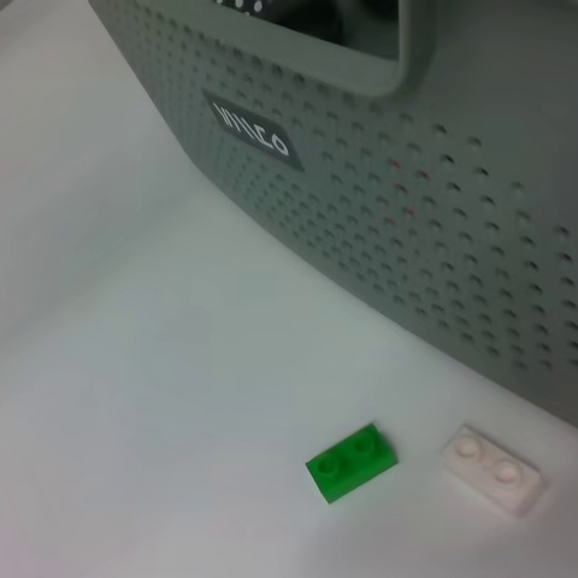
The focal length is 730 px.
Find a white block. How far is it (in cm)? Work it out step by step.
Location: (479, 463)
Opposite edges: (478, 492), (505, 452)
Size in pixels = √((505 - 478)² + (492 - 452)²) = 48 px
Real size ≈ 1.7 cm
Distance = focal length × real size / size in pixels = 730 × 1.7 / 48 = 25.9 cm
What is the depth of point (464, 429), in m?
0.276
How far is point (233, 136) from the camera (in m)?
0.291
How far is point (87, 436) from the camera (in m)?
0.350
